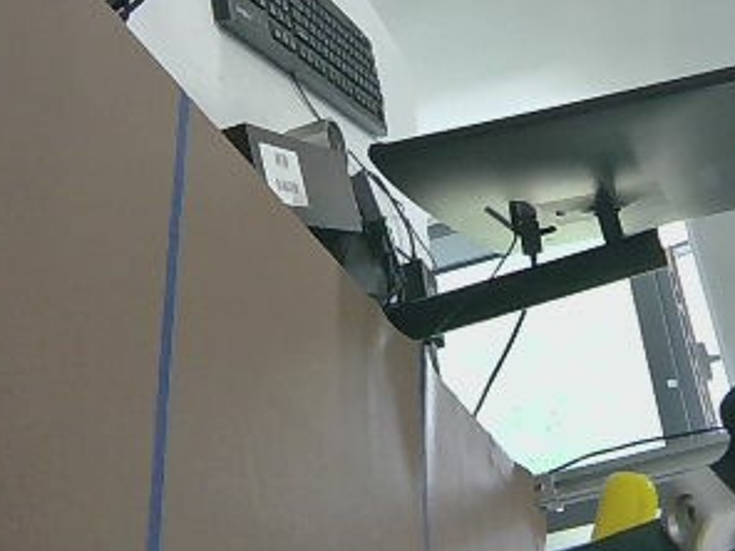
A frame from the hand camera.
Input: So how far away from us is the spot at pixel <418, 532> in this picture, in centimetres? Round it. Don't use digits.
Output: ninety-five centimetres
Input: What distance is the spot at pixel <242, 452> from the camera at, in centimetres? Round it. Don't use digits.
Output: seventy centimetres
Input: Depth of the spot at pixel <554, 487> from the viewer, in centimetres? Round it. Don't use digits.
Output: one hundred thirty-five centimetres
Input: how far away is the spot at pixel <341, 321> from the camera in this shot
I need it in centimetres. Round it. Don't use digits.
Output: ninety centimetres
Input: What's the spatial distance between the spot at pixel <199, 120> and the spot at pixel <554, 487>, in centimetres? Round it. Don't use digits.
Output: seventy-six centimetres
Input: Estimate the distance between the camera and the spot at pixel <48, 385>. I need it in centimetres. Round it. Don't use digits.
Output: fifty-four centimetres
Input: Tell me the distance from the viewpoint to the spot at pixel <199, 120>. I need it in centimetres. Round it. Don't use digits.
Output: seventy-five centimetres
